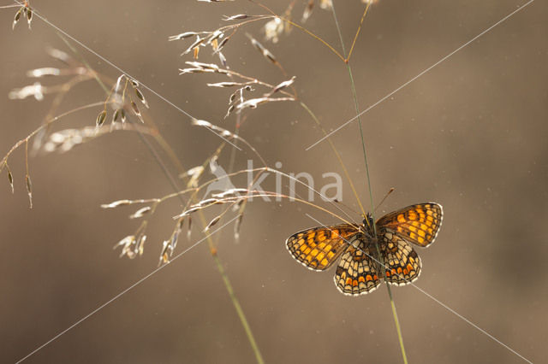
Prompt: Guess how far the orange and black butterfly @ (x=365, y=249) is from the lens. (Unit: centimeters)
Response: 15.4 centimeters

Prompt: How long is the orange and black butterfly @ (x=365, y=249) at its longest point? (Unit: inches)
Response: 1.3 inches

